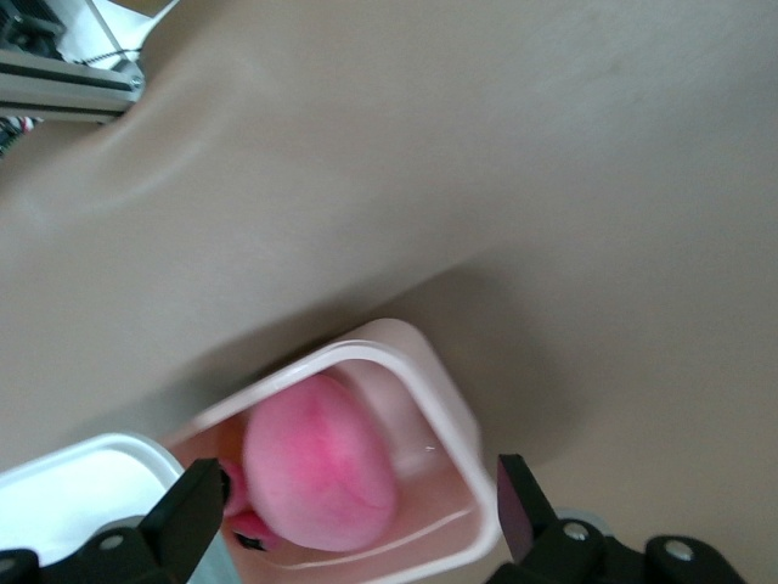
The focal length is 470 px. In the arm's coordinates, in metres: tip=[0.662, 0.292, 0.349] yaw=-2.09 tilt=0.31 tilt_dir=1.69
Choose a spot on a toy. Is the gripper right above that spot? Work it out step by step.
Toy: pixel (314, 486)
Where the gripper would land: (460, 254)
Gap right in the picture: about -0.116 m
Gap up in the picture: about -0.193 m
Picture right, in the arm's axes = (cos(yaw), sin(yaw)) = (cos(-2.09), sin(-2.09)) = (-0.496, -0.868)
Picture up, in the arm's axes = (-sin(yaw), cos(yaw)) = (0.868, -0.496)
Move = gap right * picture right + gap up * picture up = -0.116 * (-0.496, -0.868) + (-0.193) * (0.868, -0.496) = (-0.110, 0.196) m
Target = tip + move = (0.662, 0.292) + (-0.110, 0.196) = (0.552, 0.488) m
Distance to move = sqrt((-0.110)^2 + 0.196^2) = 0.225 m
Lined up (within 0.02 m)? 0.225 >= 0.02, so no
